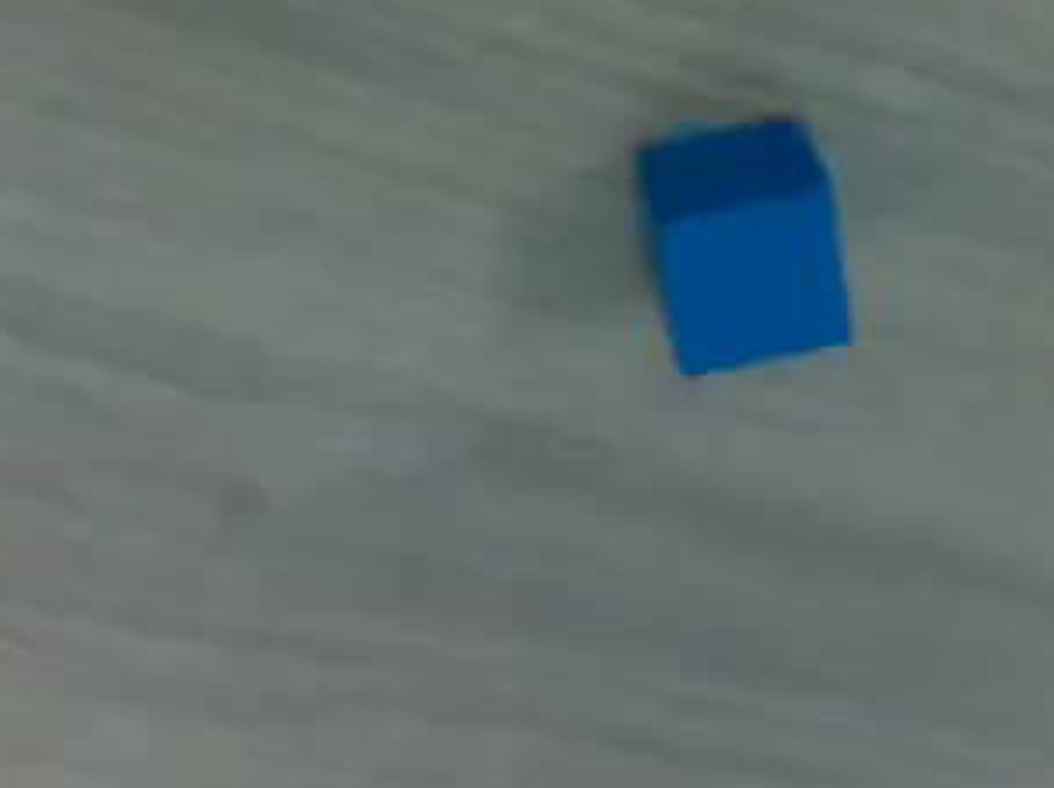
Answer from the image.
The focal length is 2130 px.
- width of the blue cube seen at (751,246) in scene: 26 millimetres
